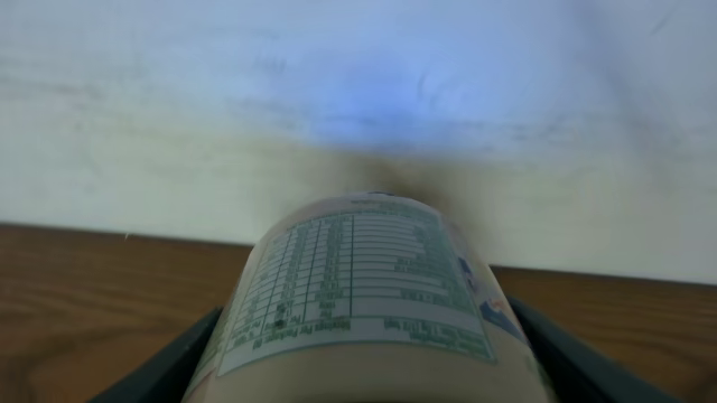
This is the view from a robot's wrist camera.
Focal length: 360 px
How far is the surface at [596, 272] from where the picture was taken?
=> ~29.2 cm
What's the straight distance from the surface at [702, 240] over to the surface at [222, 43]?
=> ~31.5 cm
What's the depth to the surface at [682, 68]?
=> ~14.1 cm
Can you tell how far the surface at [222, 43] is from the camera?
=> ~14.5 cm
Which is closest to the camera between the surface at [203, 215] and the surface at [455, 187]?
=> the surface at [455, 187]
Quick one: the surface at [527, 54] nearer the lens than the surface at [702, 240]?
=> yes
